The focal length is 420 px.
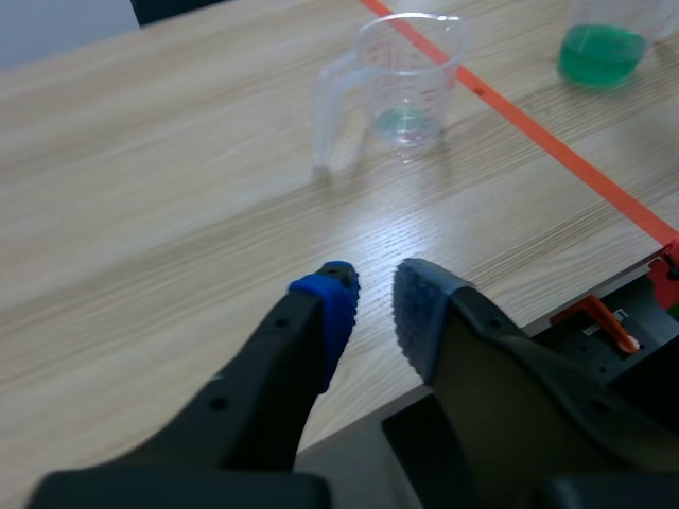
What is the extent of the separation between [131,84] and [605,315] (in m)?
0.631

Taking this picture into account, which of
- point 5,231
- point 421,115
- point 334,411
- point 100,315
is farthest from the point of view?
point 5,231

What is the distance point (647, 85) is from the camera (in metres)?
0.413

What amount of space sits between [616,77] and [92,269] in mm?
519

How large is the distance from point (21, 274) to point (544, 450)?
40.4cm

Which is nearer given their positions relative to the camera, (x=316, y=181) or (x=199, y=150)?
(x=316, y=181)

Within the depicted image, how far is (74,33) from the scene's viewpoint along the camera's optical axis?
27.01 inches

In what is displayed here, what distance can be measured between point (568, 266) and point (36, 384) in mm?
390

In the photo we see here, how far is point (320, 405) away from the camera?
26.5cm

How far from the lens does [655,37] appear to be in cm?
39.1

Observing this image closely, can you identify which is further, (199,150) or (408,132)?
(199,150)

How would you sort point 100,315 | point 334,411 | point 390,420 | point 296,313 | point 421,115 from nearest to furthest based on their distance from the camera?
point 296,313 → point 334,411 → point 100,315 → point 421,115 → point 390,420

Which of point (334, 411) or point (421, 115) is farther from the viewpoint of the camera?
point (421, 115)

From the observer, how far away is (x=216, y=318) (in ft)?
1.004

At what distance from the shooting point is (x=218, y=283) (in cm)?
32.3

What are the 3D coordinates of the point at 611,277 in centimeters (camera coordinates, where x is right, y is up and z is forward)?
(19.5, -1.1, 30.1)

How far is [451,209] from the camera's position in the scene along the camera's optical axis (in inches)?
13.57

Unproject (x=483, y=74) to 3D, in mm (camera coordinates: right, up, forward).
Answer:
(150, 202, 444)

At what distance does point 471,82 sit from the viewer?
43.7cm

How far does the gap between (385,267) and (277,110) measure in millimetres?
228

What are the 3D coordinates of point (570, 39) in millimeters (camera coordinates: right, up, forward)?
(228, 224, 414)

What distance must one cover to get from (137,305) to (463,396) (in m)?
0.276

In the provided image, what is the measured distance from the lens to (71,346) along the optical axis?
0.303 metres
